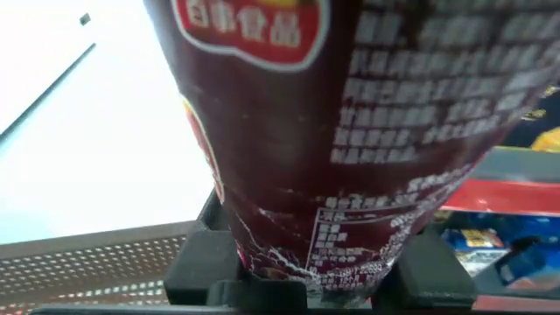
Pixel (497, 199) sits 34.0cm from the camera.
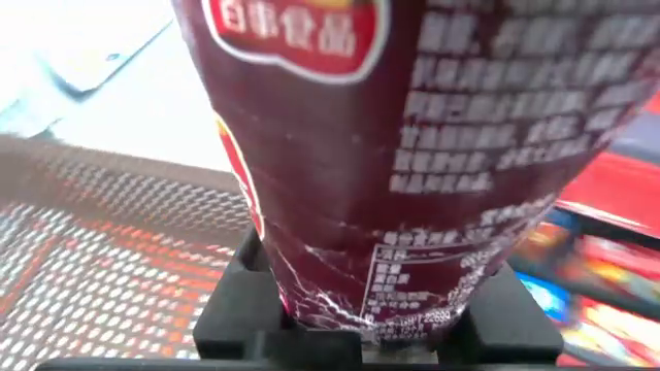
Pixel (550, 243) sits 54.7cm from the camera.
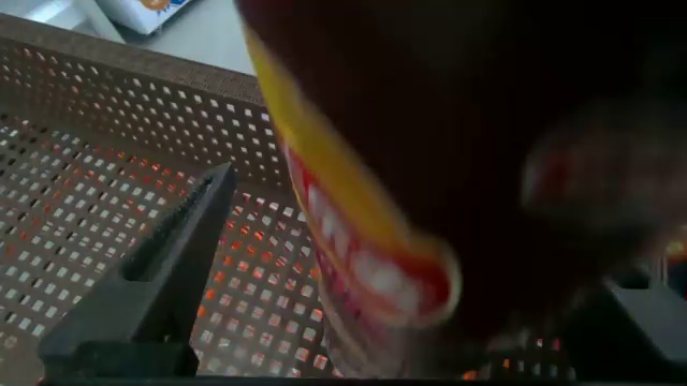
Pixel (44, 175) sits 26.8cm from the camera.
